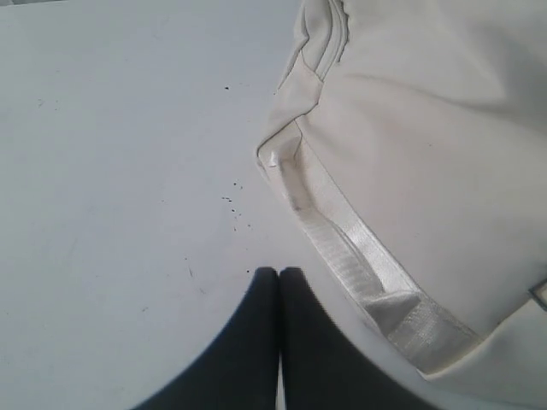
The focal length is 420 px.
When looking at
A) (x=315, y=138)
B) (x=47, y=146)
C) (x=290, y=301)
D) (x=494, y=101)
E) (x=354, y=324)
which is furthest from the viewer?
(x=47, y=146)

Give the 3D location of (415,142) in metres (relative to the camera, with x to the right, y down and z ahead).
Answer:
(0.078, -0.024, 0.231)

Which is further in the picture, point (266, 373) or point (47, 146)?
point (47, 146)

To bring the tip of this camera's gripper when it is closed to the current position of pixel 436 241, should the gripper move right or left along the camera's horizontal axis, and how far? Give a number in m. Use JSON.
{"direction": "right", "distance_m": 0.079}

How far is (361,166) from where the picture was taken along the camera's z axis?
25.1cm

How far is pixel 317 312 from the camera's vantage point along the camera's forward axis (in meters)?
0.090

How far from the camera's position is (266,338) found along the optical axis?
0.080 m

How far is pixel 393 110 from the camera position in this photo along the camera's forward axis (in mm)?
244

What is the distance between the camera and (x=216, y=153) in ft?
1.148

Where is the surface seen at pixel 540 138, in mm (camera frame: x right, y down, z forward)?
(117, -21, 185)

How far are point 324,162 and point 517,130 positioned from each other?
0.112 m

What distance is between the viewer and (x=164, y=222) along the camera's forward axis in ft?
0.973

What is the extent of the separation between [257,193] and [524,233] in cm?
17.5

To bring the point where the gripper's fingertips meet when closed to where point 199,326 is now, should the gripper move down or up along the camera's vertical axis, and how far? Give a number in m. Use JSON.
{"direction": "down", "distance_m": 0.046}

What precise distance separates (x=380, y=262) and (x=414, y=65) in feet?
0.343

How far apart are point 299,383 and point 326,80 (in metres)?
0.258

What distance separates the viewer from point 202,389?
0.064 meters

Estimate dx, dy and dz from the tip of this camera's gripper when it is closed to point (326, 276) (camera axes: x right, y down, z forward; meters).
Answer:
(0.031, 0.023, 0.134)

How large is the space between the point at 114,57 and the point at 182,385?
1.650 feet

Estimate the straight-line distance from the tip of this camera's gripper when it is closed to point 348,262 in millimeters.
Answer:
114

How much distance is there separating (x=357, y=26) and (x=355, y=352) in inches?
9.06

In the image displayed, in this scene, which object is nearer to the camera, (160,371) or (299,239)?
(160,371)

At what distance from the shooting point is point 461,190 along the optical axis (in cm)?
20.8

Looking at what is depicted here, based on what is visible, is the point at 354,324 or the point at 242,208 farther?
the point at 242,208

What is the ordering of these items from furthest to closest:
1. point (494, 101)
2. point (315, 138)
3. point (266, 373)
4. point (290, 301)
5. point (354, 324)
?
point (315, 138) → point (354, 324) → point (494, 101) → point (290, 301) → point (266, 373)

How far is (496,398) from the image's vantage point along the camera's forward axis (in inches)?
7.75

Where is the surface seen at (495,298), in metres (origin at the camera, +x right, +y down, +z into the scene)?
(0.100, 0.050, 0.191)
